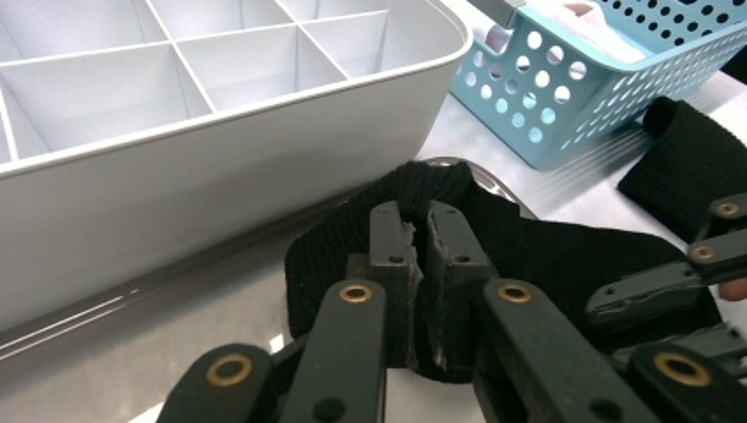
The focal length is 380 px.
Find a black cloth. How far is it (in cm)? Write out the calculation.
Location: (687, 171)
Opposite edges: (648, 212), (717, 123)
Apparent size = sqrt((717 - 648)**2 + (212 - 123)**2) = 113 px
Real size ~ 7.4 cm
Distance from the camera = focal length * real size / apparent size = 380 * 7.4 / 113 = 24.9 cm
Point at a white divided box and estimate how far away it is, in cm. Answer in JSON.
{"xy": [143, 140], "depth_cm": 10.5}
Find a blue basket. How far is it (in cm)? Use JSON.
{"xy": [550, 99], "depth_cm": 21.8}
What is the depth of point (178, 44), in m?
0.169
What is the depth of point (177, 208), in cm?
13.5
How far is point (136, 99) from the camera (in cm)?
17.4
